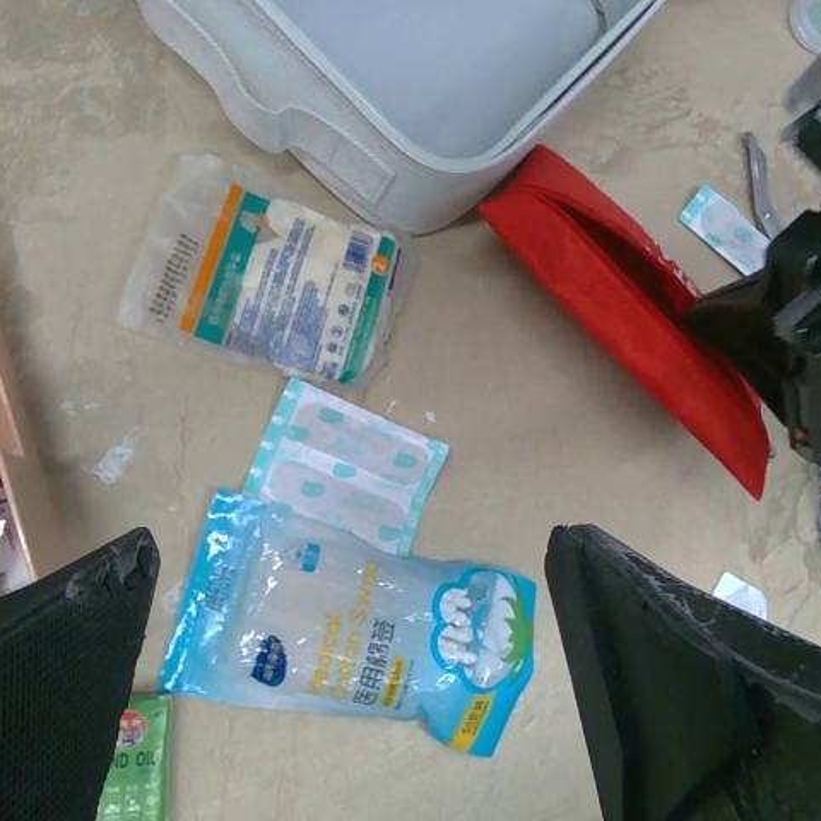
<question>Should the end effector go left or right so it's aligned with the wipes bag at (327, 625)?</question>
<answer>left</answer>
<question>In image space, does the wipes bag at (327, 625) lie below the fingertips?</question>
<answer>yes</answer>
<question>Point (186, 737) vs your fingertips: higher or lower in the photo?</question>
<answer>lower</answer>
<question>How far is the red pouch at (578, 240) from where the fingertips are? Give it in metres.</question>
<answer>roughly 0.226 metres</answer>
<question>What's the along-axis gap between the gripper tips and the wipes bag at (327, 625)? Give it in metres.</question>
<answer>roughly 0.078 metres</answer>
